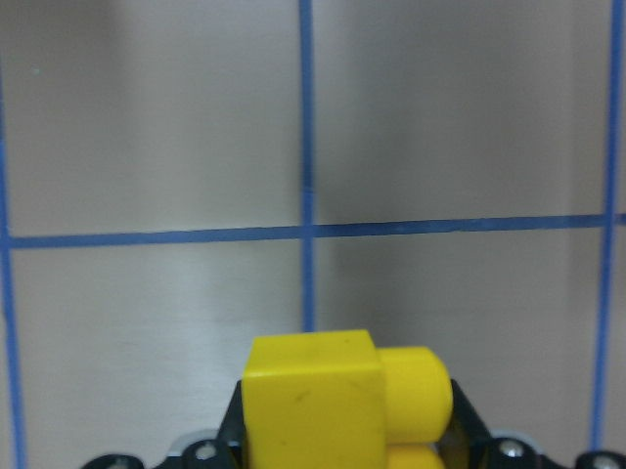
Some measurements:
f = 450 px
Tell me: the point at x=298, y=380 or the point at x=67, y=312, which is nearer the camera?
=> point at x=298, y=380
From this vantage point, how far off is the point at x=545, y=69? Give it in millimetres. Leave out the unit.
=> 353
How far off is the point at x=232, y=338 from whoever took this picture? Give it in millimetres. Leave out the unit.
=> 364
